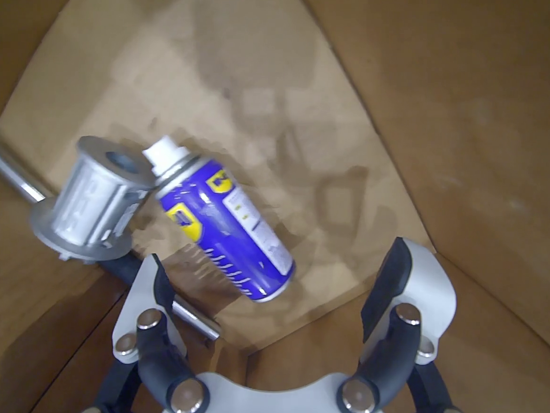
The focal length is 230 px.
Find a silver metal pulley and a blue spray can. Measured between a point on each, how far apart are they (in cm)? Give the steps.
Silver metal pulley: at (110, 179), depth: about 12.0 cm
Blue spray can: at (197, 192), depth: about 12.5 cm
Difference across the image: about 4.5 cm
Depth difference = 12.5 - 12.0 = 0.5 cm
Straight-line distance = sqrt(difference across the image^2 + depth difference^2) = sqrt(4.5^2 + 0.5^2) = 4.5 cm
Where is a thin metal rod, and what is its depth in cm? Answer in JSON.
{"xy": [31, 188], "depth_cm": 15.0}
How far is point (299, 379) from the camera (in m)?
0.194
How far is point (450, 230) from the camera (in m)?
0.142
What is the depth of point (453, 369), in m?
0.129
